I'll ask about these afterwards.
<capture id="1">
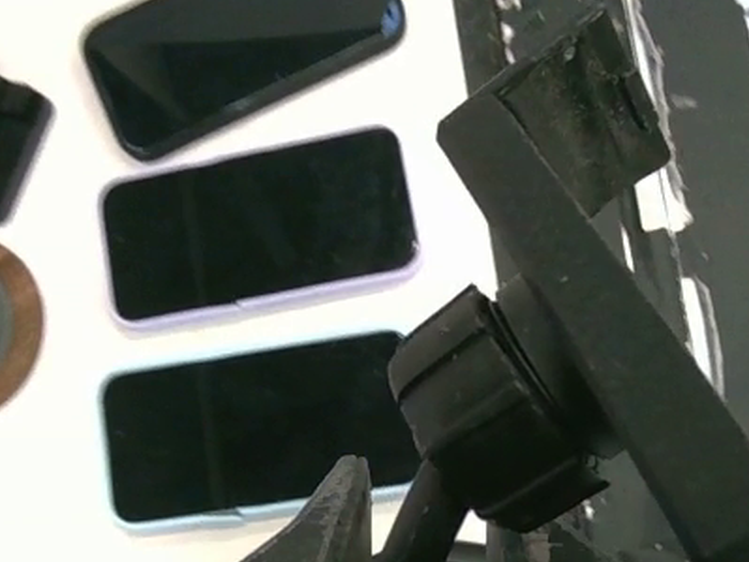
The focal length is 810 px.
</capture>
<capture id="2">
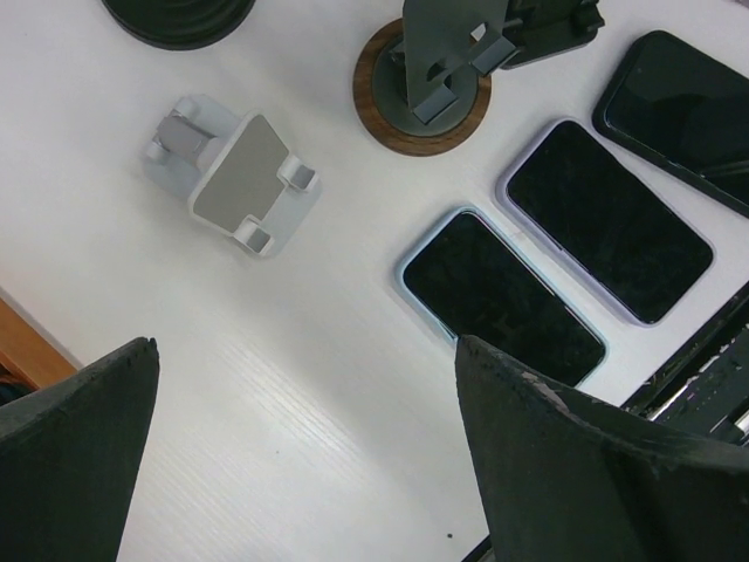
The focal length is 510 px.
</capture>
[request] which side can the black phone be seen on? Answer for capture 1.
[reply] left
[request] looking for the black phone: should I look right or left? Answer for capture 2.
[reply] right
